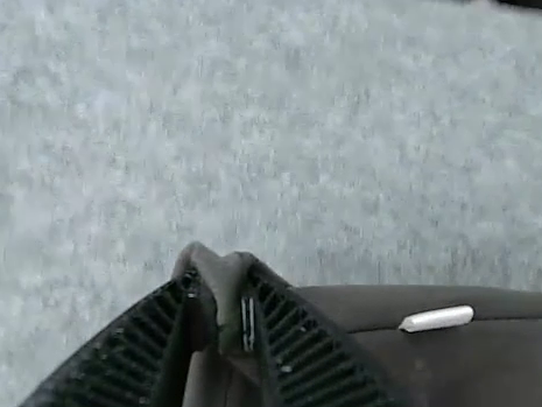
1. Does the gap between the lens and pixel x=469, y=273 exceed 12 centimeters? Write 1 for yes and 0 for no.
1
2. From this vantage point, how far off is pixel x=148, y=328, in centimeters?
Roughly 10.6 centimeters from the viewpoint.
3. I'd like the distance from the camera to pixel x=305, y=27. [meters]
Close to 0.319 meters.
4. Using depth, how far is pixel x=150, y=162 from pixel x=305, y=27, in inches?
My estimate is 5.0 inches.
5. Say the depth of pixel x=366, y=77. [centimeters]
30.8 centimeters or so.
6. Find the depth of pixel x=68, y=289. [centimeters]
Pixel x=68, y=289 sits about 24.3 centimeters away.
